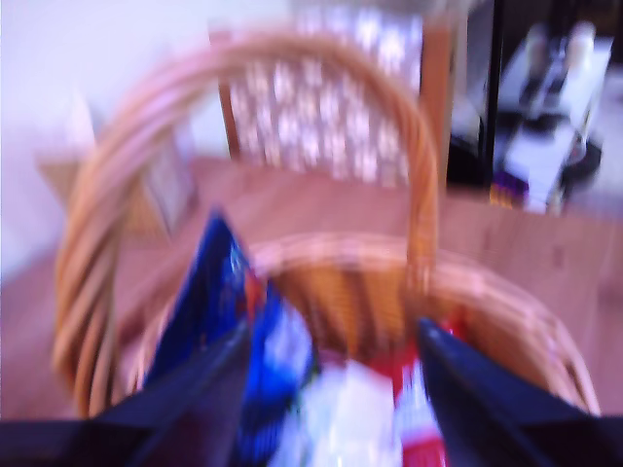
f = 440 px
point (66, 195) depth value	19.0in
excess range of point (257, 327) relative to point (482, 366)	6.0in
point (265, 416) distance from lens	9.4in
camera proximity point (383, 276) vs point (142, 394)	Point (142, 394)
